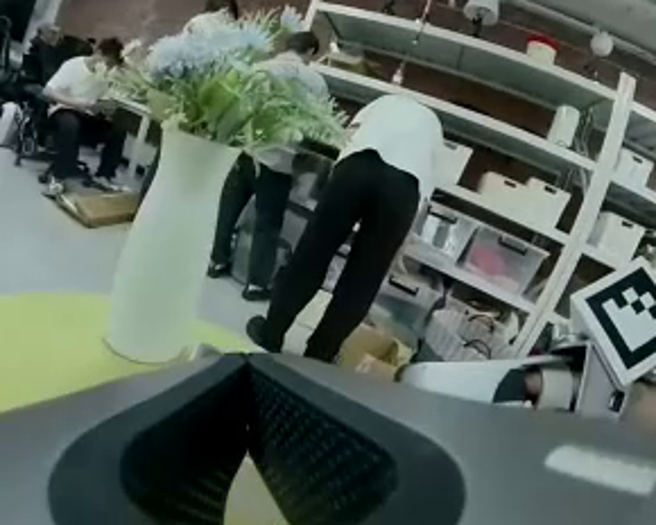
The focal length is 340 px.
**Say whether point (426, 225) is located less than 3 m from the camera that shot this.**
Yes

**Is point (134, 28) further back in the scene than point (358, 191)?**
Yes

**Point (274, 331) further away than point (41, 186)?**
No

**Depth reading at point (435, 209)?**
Somewhere near 1.90 m.

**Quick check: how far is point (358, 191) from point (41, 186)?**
I get 2.17 m.

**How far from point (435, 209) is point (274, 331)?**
I'd say 1.09 m.

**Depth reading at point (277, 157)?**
Point (277, 157) sits about 1.74 m away.

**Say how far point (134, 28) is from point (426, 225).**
Roughly 3.72 m in a straight line.

